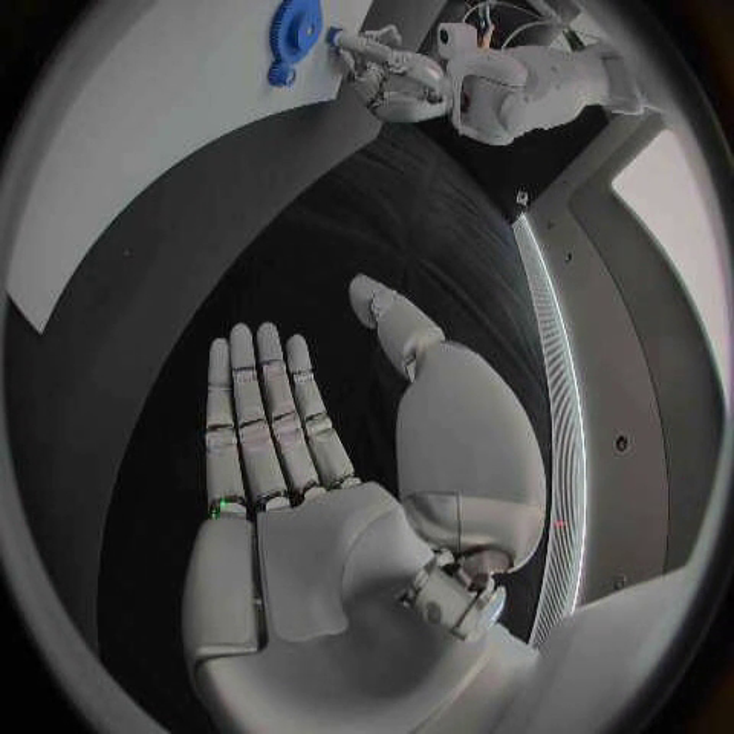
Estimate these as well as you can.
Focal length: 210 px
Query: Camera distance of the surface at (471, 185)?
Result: 172.2 cm
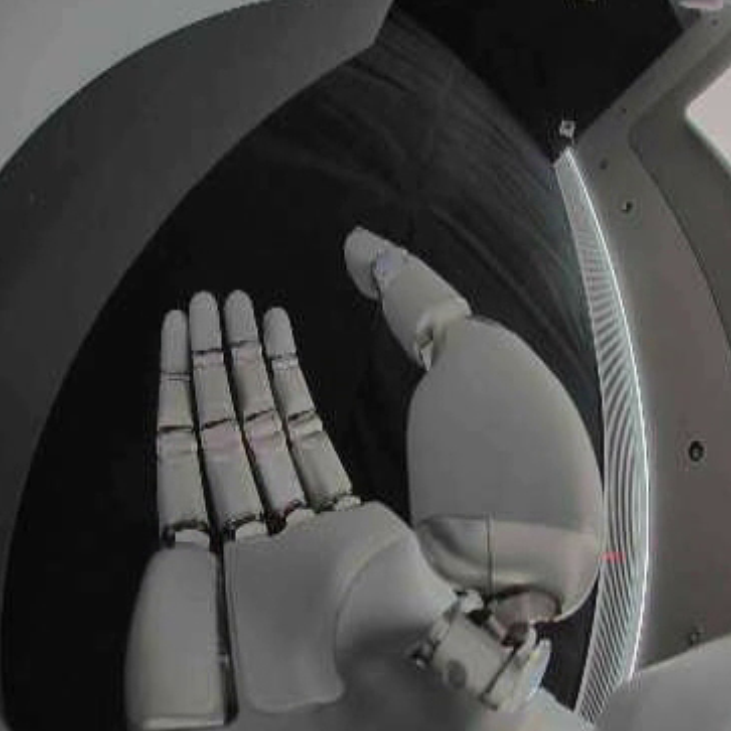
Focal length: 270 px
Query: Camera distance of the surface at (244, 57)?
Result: 18.1 cm
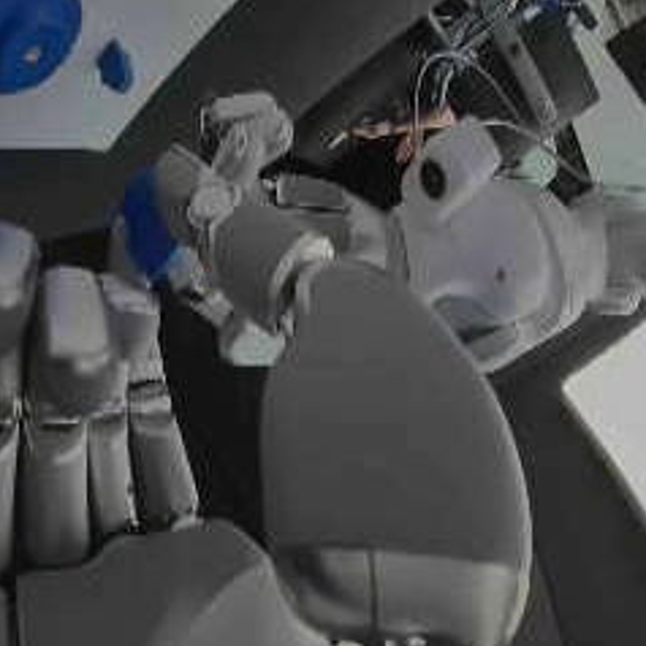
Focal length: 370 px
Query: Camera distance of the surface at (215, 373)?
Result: 105.0 cm
